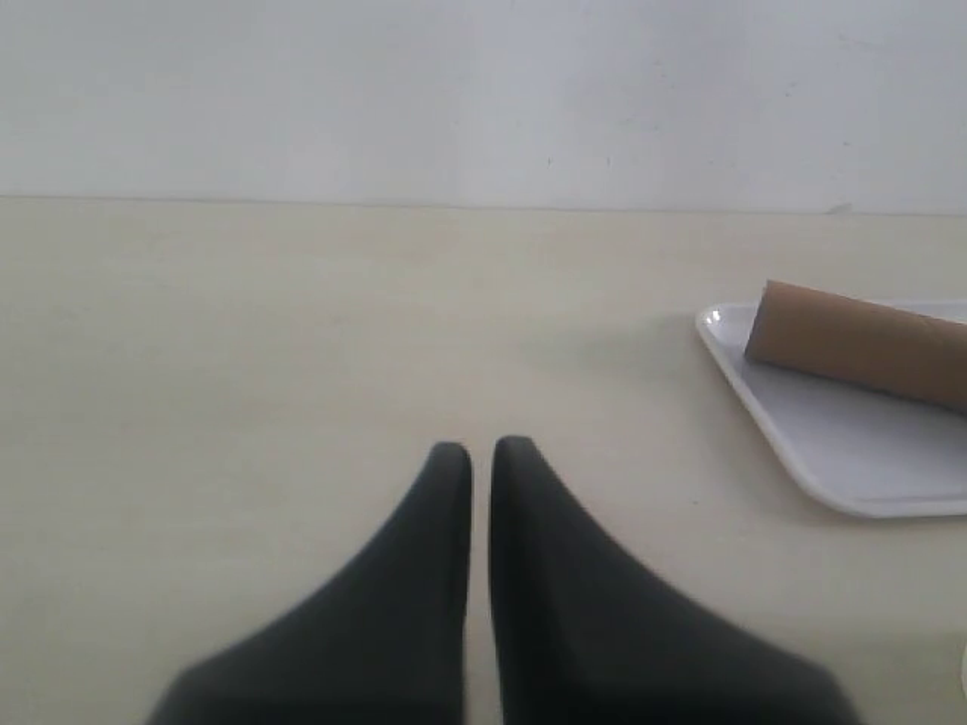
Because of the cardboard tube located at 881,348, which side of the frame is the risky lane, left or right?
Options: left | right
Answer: right
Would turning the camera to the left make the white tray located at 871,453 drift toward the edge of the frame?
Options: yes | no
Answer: yes
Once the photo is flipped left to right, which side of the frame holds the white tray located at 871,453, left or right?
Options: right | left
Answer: left
